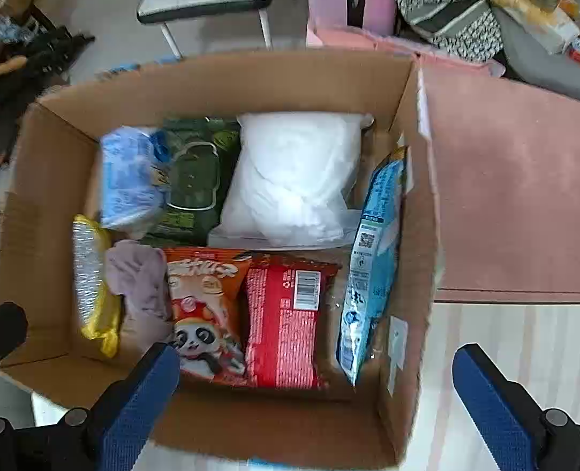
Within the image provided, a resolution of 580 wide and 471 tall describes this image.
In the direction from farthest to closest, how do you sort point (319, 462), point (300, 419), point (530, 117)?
point (530, 117)
point (300, 419)
point (319, 462)

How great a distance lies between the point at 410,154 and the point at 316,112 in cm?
8.5

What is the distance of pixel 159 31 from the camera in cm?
128.4

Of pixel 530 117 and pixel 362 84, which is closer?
pixel 362 84

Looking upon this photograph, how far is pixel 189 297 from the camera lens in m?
0.232

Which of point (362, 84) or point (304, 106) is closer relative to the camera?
point (362, 84)

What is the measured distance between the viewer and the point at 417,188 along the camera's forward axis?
0.620 ft

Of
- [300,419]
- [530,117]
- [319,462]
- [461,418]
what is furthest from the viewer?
[530,117]

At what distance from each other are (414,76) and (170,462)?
0.406 metres

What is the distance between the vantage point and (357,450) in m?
0.163

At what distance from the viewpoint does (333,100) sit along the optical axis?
24.5 centimetres

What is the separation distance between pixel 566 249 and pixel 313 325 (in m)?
0.268

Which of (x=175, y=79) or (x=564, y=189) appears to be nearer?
(x=175, y=79)

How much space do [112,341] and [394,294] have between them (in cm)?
26.1

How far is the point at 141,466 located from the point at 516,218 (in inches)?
18.47

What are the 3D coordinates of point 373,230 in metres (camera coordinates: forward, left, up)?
(0.216, -0.056, 0.004)

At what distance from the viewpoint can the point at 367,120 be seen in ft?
0.826

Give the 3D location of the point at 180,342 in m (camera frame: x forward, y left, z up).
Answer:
(0.224, 0.081, -0.077)

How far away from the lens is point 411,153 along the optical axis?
0.199 meters

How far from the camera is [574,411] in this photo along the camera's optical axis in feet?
0.703

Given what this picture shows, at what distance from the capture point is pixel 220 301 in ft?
0.756

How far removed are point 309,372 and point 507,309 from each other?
0.619ft

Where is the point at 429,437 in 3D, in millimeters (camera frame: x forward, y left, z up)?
(240, -125, -183)
